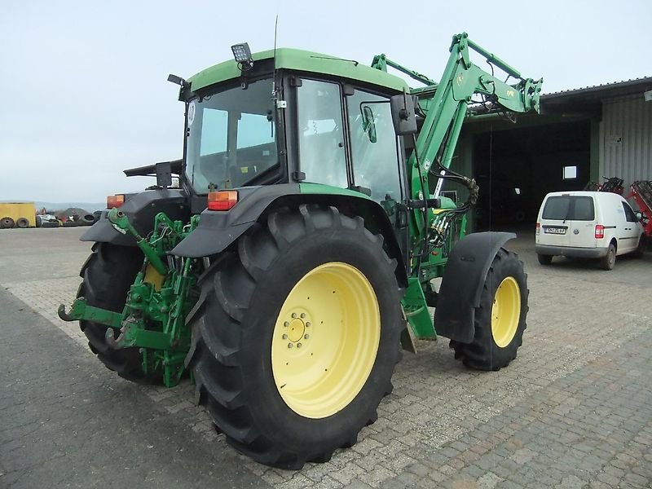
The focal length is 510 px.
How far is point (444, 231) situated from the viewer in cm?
502

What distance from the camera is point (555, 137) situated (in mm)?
22922

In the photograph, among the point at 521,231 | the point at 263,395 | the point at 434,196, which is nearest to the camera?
the point at 263,395

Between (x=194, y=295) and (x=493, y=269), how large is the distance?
266 centimetres

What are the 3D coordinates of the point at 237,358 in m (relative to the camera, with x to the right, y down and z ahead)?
(-0.46, 0.59, 2.63)

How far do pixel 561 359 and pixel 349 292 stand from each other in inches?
116

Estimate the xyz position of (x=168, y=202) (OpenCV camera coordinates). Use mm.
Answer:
(-1258, -335, 4031)

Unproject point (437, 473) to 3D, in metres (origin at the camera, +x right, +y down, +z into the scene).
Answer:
(0.66, 1.35, 2.98)

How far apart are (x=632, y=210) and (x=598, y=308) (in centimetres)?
715

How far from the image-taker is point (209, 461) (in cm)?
308

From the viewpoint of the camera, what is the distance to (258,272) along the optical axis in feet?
8.87

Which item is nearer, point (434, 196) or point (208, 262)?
point (208, 262)

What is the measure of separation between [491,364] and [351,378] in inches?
73.1

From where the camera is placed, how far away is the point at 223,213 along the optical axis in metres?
2.87

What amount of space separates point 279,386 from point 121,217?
1.52 metres

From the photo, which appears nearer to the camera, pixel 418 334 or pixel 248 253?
pixel 248 253

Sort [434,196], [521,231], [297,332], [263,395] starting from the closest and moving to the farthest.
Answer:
[263,395]
[297,332]
[434,196]
[521,231]

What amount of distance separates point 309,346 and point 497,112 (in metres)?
4.61

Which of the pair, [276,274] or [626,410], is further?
[626,410]

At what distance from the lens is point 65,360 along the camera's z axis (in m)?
5.23

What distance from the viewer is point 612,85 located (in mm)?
13344

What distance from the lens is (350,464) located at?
10.0 ft

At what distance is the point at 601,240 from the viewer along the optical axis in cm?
1141
